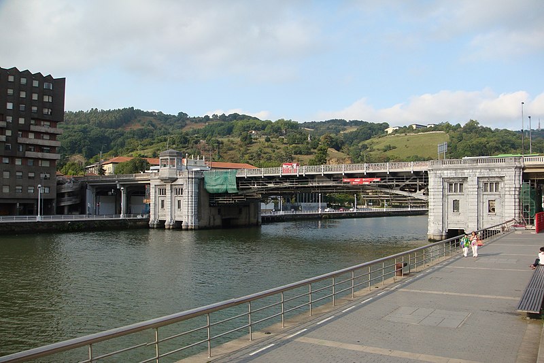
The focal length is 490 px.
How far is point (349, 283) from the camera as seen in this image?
1238 inches

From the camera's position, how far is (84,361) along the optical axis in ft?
30.0

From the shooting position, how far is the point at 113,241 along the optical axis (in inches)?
2534

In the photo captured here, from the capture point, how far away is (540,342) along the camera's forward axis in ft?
39.7

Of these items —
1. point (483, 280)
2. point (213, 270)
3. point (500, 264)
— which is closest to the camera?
point (483, 280)

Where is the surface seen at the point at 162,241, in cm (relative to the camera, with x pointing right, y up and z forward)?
(-1452, -796, 6488)

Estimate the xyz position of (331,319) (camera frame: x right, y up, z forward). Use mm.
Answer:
(1893, -4404, 15617)

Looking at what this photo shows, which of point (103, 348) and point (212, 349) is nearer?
point (212, 349)

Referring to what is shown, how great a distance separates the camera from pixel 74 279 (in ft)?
117

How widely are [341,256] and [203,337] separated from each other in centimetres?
3000

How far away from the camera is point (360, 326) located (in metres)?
14.7

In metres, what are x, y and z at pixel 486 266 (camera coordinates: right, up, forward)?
(11.71, -4.66, 26.80)

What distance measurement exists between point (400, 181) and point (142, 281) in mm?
43590

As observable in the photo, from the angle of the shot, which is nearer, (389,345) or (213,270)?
(389,345)

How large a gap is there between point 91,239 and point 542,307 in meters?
60.6

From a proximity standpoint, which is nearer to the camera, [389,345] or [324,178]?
[389,345]

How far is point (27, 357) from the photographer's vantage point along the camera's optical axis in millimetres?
7941

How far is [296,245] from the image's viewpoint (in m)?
61.8

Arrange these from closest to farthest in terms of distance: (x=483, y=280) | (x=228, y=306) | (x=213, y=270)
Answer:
(x=228, y=306) < (x=483, y=280) < (x=213, y=270)

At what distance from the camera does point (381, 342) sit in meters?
13.1

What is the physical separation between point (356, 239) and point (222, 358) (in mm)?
60777

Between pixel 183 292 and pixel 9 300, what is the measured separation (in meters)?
9.96

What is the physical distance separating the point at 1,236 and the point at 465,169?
6039 cm
